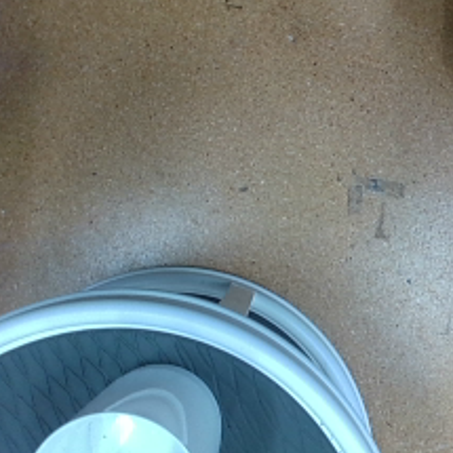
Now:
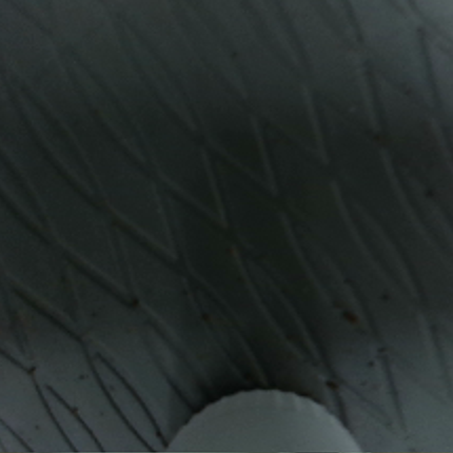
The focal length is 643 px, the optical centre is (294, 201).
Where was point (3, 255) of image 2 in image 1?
out of view
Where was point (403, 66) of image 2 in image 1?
out of view
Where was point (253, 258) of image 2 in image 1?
out of view
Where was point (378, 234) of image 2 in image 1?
out of view
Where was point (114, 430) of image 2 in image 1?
out of view
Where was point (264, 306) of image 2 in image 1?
out of view
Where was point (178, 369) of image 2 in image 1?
out of view
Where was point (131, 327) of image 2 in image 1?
out of view
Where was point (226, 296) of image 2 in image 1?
out of view
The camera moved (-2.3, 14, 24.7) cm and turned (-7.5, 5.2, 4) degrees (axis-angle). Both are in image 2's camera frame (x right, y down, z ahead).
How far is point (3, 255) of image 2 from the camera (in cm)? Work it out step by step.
In image 1: out of view, so can't triangulate
Estimated depth ≈ 10.5 cm
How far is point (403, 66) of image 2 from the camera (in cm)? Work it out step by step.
In image 1: out of view, so can't triangulate
Estimated depth ≈ 10.6 cm
